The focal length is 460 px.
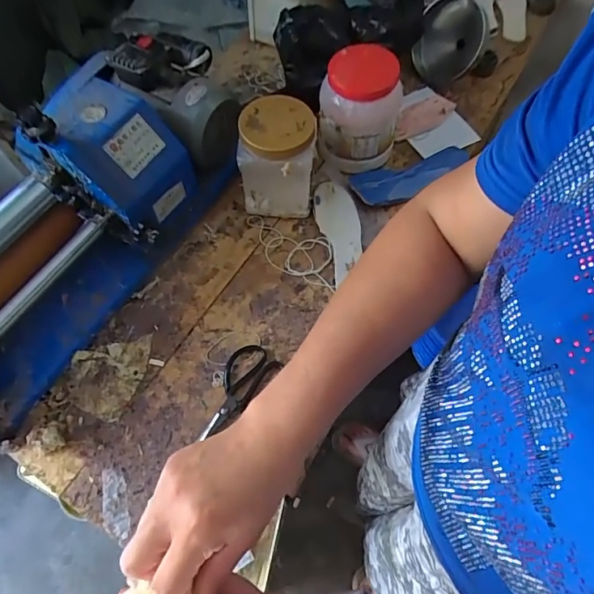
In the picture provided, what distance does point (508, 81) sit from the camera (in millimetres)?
1030

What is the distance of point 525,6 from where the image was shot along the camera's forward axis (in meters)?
1.141

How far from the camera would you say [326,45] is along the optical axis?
848 millimetres

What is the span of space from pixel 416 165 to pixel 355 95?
0.712 feet

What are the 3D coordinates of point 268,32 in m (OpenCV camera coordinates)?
(-0.062, -0.569, 0.986)

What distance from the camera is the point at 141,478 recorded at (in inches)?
25.38

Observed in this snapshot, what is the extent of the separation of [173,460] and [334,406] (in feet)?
0.392

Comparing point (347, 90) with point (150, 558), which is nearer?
point (150, 558)

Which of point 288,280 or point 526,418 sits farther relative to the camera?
point 288,280

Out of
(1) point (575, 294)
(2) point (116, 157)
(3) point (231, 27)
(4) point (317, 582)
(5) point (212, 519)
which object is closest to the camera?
(1) point (575, 294)

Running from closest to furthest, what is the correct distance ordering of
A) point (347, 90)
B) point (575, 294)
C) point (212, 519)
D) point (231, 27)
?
point (575, 294) < point (212, 519) < point (347, 90) < point (231, 27)

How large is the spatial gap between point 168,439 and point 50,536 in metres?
0.878

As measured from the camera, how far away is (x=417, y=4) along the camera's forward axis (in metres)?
0.878

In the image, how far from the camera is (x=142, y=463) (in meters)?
0.654

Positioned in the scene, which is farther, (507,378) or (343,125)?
(343,125)

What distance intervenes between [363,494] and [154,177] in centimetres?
77.8

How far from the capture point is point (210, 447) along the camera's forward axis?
1.023 feet

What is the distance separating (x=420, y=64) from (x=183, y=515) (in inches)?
38.95

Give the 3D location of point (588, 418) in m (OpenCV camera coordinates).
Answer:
(0.126, 0.052, 0.197)

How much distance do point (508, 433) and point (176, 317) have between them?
1.967 feet

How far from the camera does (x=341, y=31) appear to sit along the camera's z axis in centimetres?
86.0

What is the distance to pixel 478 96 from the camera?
0.975 metres

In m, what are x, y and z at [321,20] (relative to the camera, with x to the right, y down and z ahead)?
(0.045, -0.508, 0.842)
